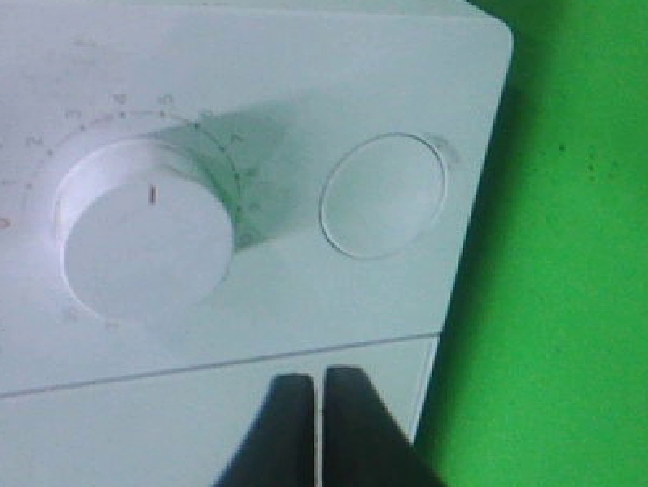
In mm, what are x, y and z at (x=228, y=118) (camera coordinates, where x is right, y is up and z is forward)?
(-20, 27, 170)

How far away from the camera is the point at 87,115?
16.0 cm

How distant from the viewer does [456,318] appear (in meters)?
0.24

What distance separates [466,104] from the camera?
0.19 metres

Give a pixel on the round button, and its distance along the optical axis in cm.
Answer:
[382, 195], 19.3 cm

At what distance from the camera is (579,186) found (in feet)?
0.64

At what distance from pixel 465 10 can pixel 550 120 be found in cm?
3.6

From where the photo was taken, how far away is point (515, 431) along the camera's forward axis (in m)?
0.22

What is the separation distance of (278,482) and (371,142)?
111 millimetres

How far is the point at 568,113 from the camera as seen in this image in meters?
0.20

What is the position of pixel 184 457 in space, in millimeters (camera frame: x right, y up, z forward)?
(-38, -58, 221)

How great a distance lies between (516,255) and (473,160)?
0.04m

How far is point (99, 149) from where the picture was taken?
0.536ft

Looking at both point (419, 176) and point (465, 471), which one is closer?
point (419, 176)

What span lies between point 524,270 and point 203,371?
88 mm

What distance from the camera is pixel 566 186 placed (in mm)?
200

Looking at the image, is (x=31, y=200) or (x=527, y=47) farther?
(x=527, y=47)

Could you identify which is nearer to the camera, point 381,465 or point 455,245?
point 381,465
